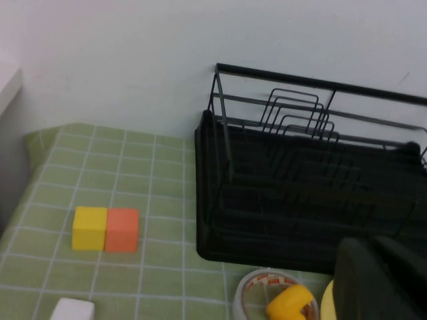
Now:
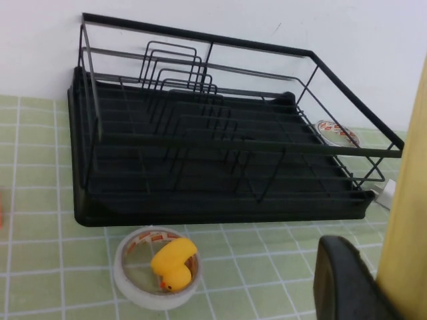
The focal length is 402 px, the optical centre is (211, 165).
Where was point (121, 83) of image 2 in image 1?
[243, 126]
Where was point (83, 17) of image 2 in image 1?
[217, 66]
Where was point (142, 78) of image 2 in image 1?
[263, 122]
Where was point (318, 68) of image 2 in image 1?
out of view
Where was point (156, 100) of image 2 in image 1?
[277, 144]
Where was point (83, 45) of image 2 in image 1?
[215, 92]
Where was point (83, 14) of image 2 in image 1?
[217, 64]
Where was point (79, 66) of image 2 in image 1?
[208, 110]
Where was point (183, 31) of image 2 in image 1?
[307, 80]
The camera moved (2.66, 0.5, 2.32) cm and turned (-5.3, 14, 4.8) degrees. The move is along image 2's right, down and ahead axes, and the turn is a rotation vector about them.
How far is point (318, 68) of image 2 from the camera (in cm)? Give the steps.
Same point in image 1: out of view, so can't triangulate
Depth by eye ≈ 79.8 cm
